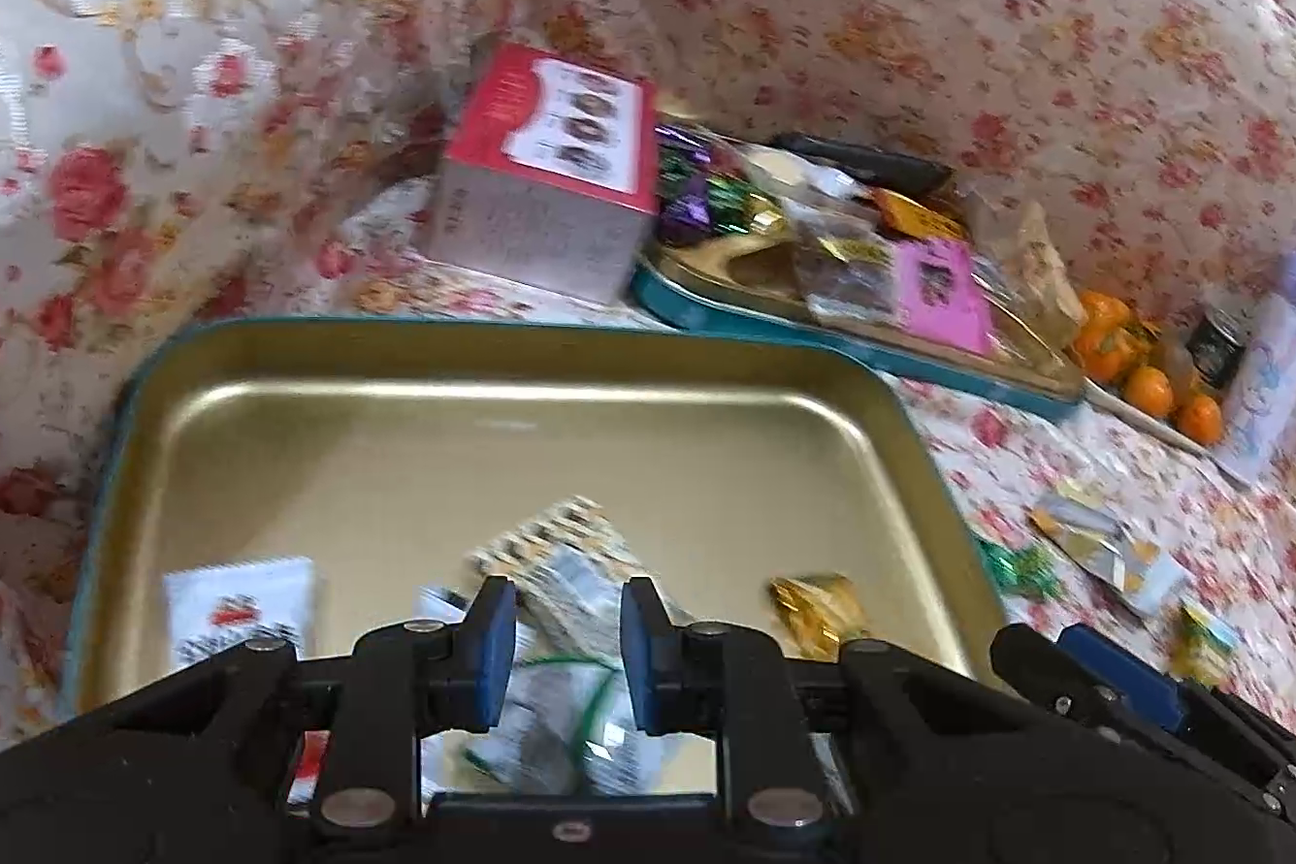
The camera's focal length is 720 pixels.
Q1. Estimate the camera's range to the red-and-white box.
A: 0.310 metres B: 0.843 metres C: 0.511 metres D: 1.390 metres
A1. A

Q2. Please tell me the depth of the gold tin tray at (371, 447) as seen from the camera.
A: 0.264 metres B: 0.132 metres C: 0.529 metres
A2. A

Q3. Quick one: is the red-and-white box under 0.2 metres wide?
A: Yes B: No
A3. A

